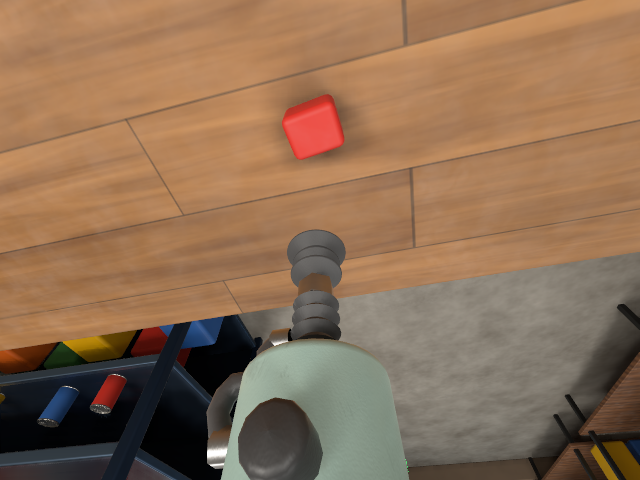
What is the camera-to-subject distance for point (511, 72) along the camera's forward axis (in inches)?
12.73

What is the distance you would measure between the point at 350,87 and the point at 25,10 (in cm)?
33.3

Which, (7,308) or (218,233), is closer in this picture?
(218,233)

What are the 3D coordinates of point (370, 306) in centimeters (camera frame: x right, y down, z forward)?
(31.3, 41.2, 181.4)

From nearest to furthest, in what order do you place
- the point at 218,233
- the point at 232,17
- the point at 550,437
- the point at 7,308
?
the point at 232,17 → the point at 218,233 → the point at 7,308 → the point at 550,437

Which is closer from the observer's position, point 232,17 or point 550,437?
point 232,17

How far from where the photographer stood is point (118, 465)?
83.0cm

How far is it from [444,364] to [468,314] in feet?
1.940

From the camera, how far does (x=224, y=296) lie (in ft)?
1.779

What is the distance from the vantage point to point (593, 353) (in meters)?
2.138

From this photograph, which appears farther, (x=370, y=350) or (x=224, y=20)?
(x=370, y=350)

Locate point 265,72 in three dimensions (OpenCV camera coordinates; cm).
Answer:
(-6.0, -18.5, 32.3)

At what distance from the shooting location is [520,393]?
2.505m

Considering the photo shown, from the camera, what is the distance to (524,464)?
3.443 meters

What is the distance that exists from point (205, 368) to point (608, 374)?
307.2cm

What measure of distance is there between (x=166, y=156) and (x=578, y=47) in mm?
487

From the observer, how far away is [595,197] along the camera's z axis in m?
0.419

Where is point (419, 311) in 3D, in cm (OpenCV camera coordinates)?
(62.7, 45.1, 184.5)

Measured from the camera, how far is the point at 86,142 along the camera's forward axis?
36.9 cm

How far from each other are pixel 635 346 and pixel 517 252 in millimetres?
2612

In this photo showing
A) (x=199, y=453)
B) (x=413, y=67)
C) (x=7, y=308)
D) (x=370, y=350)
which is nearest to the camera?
(x=413, y=67)

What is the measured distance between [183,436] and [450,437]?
2799 millimetres

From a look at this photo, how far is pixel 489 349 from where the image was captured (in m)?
2.102
